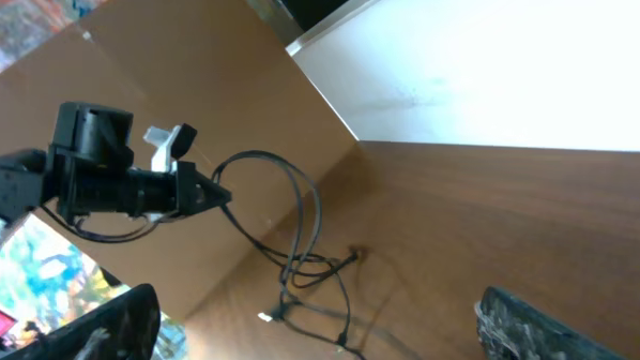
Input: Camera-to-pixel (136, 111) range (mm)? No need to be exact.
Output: 961
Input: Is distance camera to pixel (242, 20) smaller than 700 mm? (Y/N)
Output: N.
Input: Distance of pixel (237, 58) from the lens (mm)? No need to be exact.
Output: 1057
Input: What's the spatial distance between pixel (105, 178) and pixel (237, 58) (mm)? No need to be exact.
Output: 754
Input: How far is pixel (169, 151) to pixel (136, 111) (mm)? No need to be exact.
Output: 599
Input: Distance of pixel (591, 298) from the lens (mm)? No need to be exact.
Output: 390
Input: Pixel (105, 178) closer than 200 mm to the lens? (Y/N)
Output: N.
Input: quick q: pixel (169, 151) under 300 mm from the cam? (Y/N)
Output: N.
